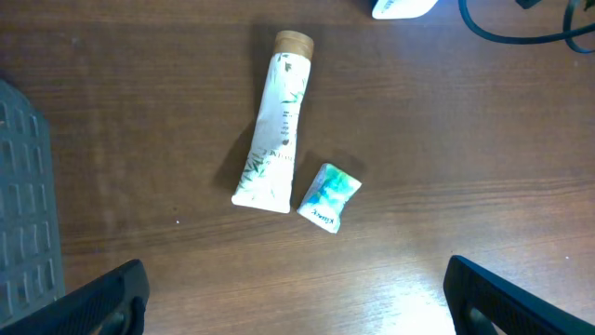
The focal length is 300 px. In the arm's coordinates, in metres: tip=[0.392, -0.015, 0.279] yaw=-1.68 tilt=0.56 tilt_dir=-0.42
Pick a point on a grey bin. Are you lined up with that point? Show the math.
Grey bin: pixel (32, 275)
Going straight down, the gripper lands at: (252, 212)
Error right in the picture ≈ -0.195 m
Error up in the picture ≈ -0.052 m
Picture right, in the arm's axes = (cos(yaw), sin(yaw)) = (cos(-1.68), sin(-1.68)) = (-0.109, -0.994)
Picture up, in the arm's axes = (-sin(yaw), cos(yaw)) = (0.994, -0.109)
Move = error right × picture right + error up × picture up = -0.195 × (-0.109, -0.994) + (-0.052) × (0.994, -0.109) = (-0.030, 0.199) m
Goal = tip + move = (0.392, -0.015) + (-0.030, 0.199) = (0.362, 0.184) m
Distance to move = √((-0.030)² + 0.199²) = 0.201 m
Lined up (within 0.02 m)? 0.201 ≥ 0.02, so no
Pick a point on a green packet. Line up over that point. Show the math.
Green packet: pixel (333, 187)
Going straight down, the gripper lands at: (252, 212)
Error right in the picture ≈ 0.094 m
Error up in the picture ≈ 0.031 m
Picture right, in the arm's axes = (cos(yaw), sin(yaw)) = (cos(-1.68), sin(-1.68)) = (-0.109, -0.994)
Picture up, in the arm's axes = (-sin(yaw), cos(yaw)) = (0.994, -0.109)
Move = error right × picture right + error up × picture up = 0.094 × (-0.109, -0.994) + 0.031 × (0.994, -0.109) = (0.021, -0.097) m
Goal = tip + move = (0.392, -0.015) + (0.021, -0.097) = (0.413, -0.112) m
Distance to move = √(0.021² + (-0.097)²) = 0.099 m
Lined up before moving (within 0.02 m)? 0.099 ≥ 0.02, so no
